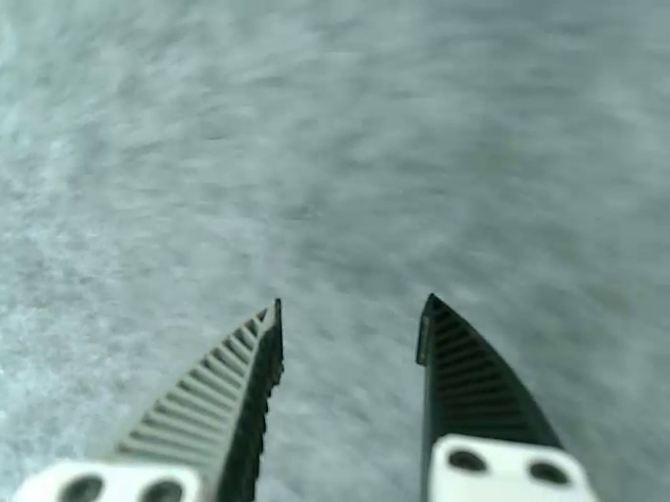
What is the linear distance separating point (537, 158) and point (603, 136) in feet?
0.07

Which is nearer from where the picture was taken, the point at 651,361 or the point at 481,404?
the point at 481,404

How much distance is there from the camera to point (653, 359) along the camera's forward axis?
156 mm

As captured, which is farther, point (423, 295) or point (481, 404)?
point (423, 295)

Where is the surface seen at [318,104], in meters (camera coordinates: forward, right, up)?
(0.140, -0.002, 0.042)

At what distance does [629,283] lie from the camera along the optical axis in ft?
0.51

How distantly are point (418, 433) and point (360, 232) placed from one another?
0.223 ft

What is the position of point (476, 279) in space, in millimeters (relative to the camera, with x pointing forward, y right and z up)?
(149, 48, -10)

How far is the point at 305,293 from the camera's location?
14.5 cm

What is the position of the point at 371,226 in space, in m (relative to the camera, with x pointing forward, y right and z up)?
(0.144, 0.014, 0.006)

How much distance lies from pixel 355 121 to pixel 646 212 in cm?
9.8

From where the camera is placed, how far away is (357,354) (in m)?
0.15

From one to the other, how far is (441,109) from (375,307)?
63 millimetres

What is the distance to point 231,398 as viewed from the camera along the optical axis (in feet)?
0.30

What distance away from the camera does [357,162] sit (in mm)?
142

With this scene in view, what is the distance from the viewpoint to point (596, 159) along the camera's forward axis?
0.491ft

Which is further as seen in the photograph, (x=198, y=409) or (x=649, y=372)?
(x=649, y=372)

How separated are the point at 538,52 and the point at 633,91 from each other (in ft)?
0.11

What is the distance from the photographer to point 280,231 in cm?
14.2

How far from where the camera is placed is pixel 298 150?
140 mm

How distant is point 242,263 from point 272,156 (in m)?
0.03
